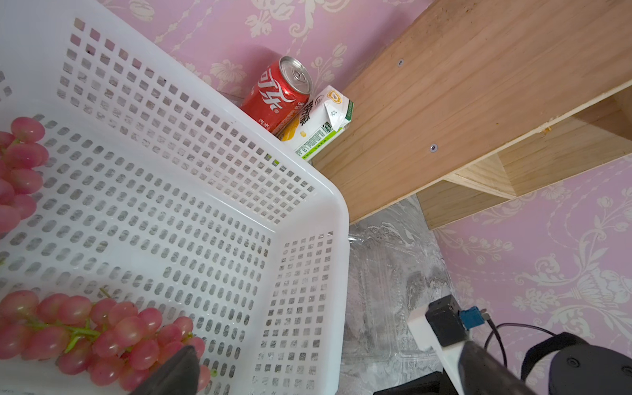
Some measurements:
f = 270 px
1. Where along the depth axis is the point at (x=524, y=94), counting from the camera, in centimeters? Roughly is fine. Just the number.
26
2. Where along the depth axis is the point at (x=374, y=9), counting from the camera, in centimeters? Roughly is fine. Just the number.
38
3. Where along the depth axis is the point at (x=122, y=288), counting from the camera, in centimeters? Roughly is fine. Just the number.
24
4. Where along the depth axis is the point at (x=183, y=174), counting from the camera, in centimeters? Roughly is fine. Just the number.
32
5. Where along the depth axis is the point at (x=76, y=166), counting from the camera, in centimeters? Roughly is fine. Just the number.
26
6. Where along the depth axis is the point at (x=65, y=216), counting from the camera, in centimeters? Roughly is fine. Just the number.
24
